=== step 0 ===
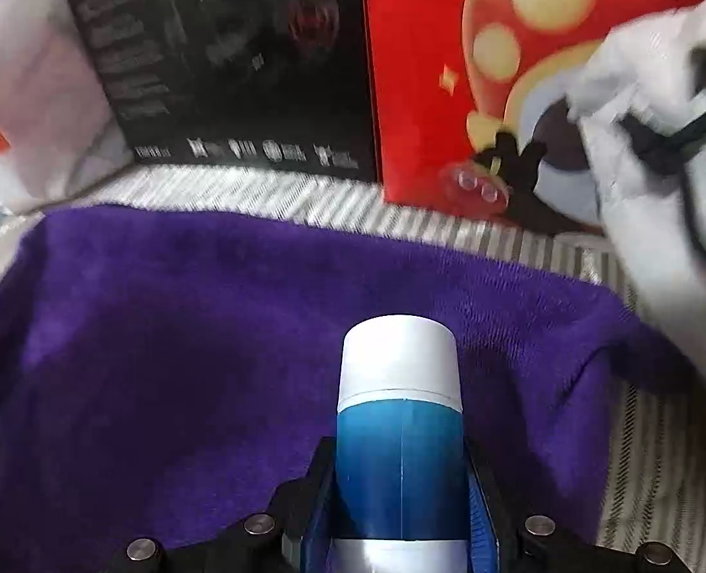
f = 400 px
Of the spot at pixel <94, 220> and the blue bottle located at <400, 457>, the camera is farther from the spot at pixel <94, 220>.
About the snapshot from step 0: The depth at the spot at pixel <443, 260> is 13.5 centimeters.
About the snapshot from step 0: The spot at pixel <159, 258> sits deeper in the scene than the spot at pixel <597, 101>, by 9.6 centimeters.
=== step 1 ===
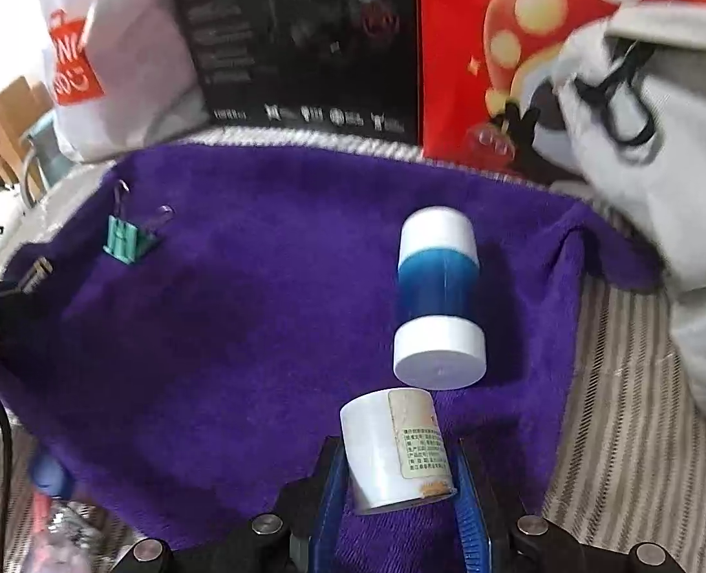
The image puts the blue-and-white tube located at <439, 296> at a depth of 14.9 centimeters.
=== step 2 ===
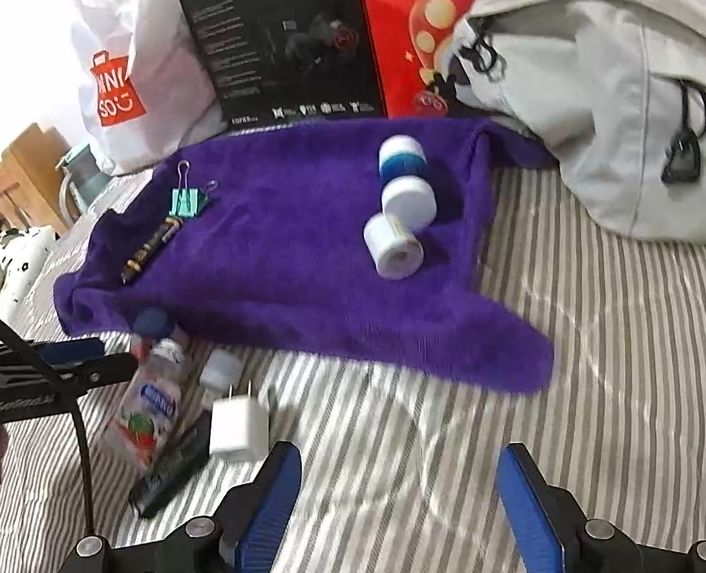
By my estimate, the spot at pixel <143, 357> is 25.0 centimeters from the camera.
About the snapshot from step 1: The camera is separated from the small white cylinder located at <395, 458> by 9.6 centimeters.
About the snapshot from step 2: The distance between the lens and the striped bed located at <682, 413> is 15.0 centimeters.
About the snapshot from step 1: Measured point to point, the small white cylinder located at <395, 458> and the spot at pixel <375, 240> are 13.9 centimeters apart.
